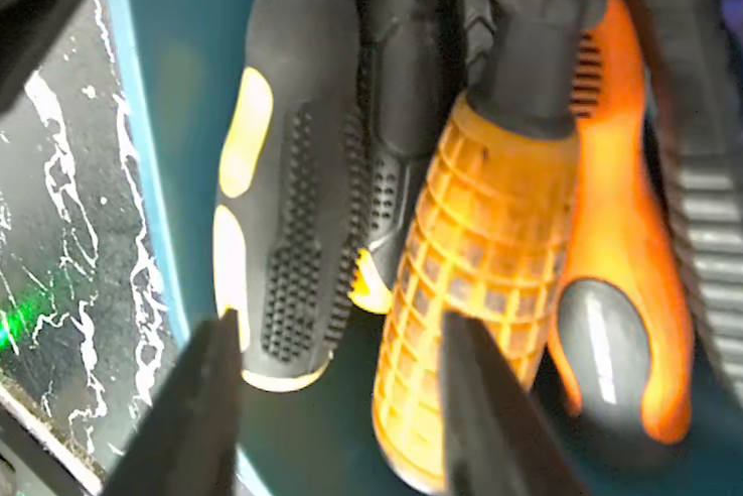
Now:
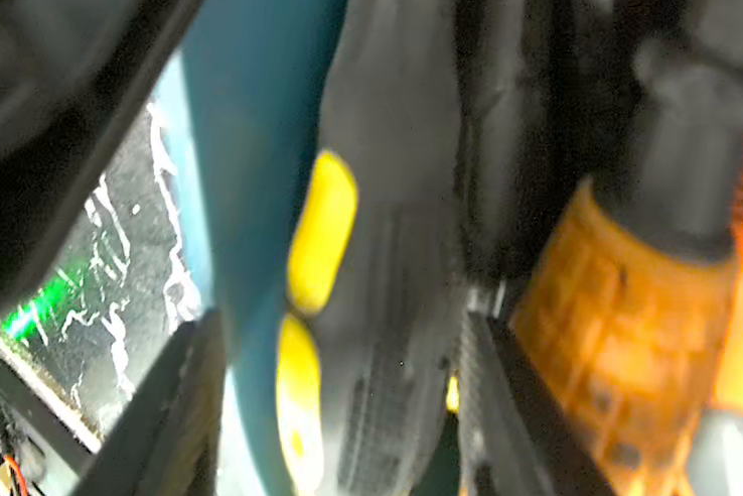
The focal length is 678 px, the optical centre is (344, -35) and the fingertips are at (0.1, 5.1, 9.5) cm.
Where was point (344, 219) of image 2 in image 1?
[262, 119]
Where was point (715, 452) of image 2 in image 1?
[579, 317]
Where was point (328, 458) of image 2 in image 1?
[254, 323]
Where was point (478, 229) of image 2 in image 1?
[383, 141]
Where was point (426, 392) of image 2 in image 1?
[333, 267]
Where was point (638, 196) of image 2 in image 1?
[496, 90]
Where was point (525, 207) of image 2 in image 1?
[422, 124]
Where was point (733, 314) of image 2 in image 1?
[581, 189]
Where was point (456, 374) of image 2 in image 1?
[360, 255]
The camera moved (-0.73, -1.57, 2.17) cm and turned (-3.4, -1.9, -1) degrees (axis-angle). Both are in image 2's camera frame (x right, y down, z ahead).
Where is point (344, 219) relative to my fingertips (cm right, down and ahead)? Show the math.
Match in image 1: (262, 119)
Lens distortion: small
With the camera's turn undone = (262, 119) rotated by (3.4, 1.9, 1) degrees = (283, 76)
Disparity in y = 76 - 219 = -143 px
Pixels from centre = 76 - (-35) = 111 px
Depth = (focal length × move down - pixels from centre × move ahead) / disparity = (678 × (-1.57) - 111 × 2.17) / (-143) = (-1064.46 - 240.87) / (-143) = -1305.33 / (-143) = 9.1 cm
Right of the camera ≈ 0.0 cm
Down from the camera ≈ 3.2 cm
Offset = (right, down, depth) - fingertips = (0.0, 3.2, 9.1) - (0.1, 5.1, 9.5) = (-0.1, -1.9, -0.4) cm
Between the fingers? no
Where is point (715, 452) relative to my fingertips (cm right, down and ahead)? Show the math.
Match in image 1: (579, 317)
Lens distortion: small
With the camera's turn undone = (579, 317) rotated by (3.4, 1.9, 1) degrees = (592, 275)
Disparity in y = 275 - 452 = -177 px
Pixels from centre = 275 - (-35) = 310 px
Depth = (focal length × move down - pixels from centre × move ahead) / disparity = (678 × (-1.57) - 310 × 2.17) / (-177) = (-1064.46 - 672.7) / (-177) = -1737.16 / (-177) = 9.8 cm
Right of the camera ≈ 5.4 cm
Down from the camera ≈ 6.6 cm
Offset = (right, down, depth) - fingertips = (5.4, 6.6, 9.8) - (0.1, 5.1, 9.5) = (5.3, 1.5, 0.3) cm
Between the fingers? no
